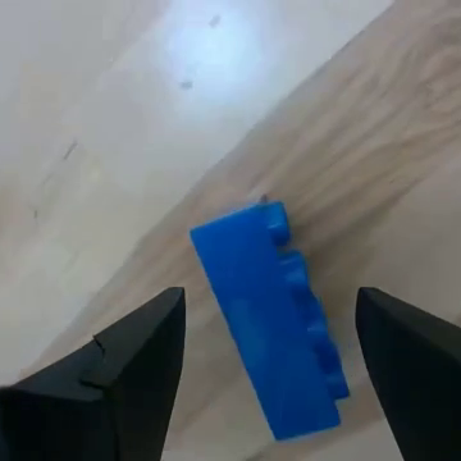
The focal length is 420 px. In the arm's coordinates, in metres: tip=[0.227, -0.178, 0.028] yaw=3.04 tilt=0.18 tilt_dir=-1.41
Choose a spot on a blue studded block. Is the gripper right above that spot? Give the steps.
Blue studded block: pixel (272, 319)
Spot straight below the gripper: (267, 307)
Error right in the image: about 0.000 m
Error up in the image: about 0.000 m
Image right, in the arm's axes = (cos(yaw), sin(yaw)) = (cos(3.04), sin(3.04)) = (-0.995, 0.101)
Image up, in the arm's axes = (-sin(yaw), cos(yaw)) = (-0.101, -0.995)
Move = error right * image right + error up * image up = 0.000 * (-0.995, 0.101) + 0.000 * (-0.101, -0.995) = (0.000, 0.000) m
Goal = tip + move = (0.227, -0.178) + (0.000, 0.000) = (0.227, -0.178) m
Length of the move = sqrt(0.000^2 + 0.000^2) = 0.000 m
Lined up (within 0.02 m)? 0.000 < 0.02, so yes
